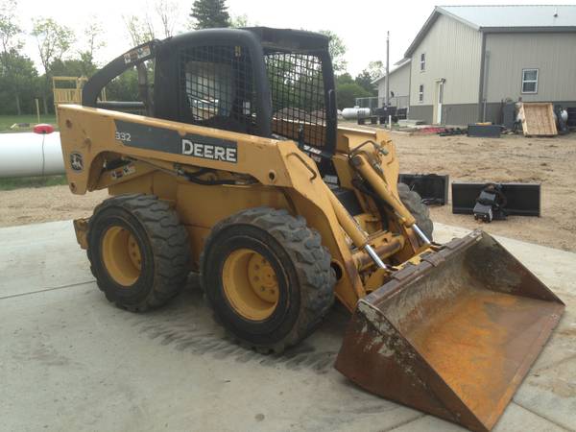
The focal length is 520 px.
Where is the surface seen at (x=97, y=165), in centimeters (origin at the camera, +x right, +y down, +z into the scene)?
(-158, -42, 432)

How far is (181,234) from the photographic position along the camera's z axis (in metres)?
3.87

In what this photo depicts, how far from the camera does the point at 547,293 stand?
3.78 metres

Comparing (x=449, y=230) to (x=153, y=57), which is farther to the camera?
(x=449, y=230)

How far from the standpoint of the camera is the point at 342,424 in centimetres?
260

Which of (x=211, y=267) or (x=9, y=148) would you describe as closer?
(x=211, y=267)

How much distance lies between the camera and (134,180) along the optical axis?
4.37m

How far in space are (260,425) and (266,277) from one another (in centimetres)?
98

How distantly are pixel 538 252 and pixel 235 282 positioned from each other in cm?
344

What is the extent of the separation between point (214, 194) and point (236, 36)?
112 cm

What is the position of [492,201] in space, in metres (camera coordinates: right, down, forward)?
(2.64, -0.19, 6.73)

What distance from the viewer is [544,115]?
1942 cm

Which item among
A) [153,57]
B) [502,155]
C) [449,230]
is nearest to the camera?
[153,57]

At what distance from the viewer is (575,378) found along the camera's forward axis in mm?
2957

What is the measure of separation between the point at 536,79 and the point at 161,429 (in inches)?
960

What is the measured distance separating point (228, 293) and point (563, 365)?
2.09 m

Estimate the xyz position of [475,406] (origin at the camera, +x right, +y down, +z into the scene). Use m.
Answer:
(0.93, 0.94, 2.57)

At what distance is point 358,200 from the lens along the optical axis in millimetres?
4336

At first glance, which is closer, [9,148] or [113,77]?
[113,77]

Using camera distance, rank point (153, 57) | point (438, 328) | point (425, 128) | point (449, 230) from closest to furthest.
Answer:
point (438, 328), point (153, 57), point (449, 230), point (425, 128)

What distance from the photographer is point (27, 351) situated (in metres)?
3.47

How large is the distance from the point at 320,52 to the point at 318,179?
1392mm

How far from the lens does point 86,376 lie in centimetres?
312
